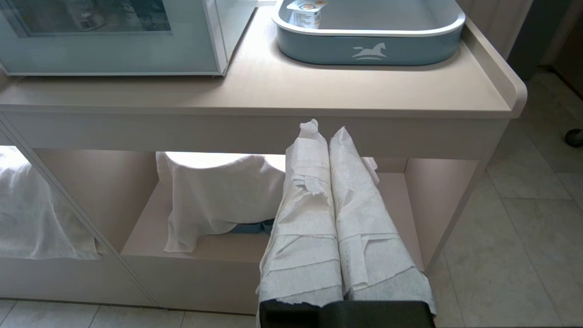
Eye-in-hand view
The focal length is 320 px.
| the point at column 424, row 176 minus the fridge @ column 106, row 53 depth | 12 inches |
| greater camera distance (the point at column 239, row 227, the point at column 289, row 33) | the point at column 239, row 227 |
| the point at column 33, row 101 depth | 20 inches |
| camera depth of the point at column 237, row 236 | 35 inches |
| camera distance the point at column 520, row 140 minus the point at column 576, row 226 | 13 inches |
